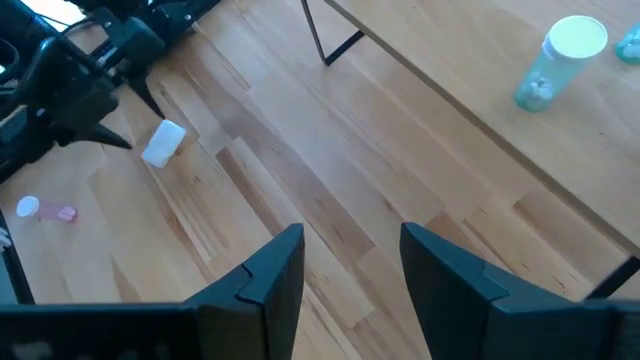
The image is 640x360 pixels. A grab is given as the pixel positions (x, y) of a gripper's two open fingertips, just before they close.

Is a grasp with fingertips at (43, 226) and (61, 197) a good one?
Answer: Yes

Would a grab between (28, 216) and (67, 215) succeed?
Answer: Yes

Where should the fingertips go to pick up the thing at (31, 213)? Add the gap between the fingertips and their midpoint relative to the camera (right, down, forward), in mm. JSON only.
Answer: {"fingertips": [[42, 227], [55, 193]], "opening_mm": 46, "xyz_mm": [-374, 40, 430]}

